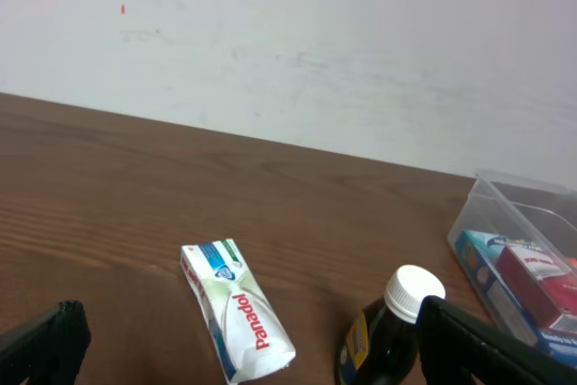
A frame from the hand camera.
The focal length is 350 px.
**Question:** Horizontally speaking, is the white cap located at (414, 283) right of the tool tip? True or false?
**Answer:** True

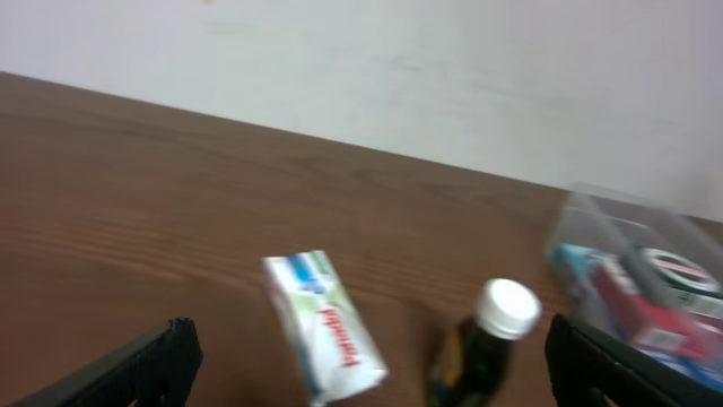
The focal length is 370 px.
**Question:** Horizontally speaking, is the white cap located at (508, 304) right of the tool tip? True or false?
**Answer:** True

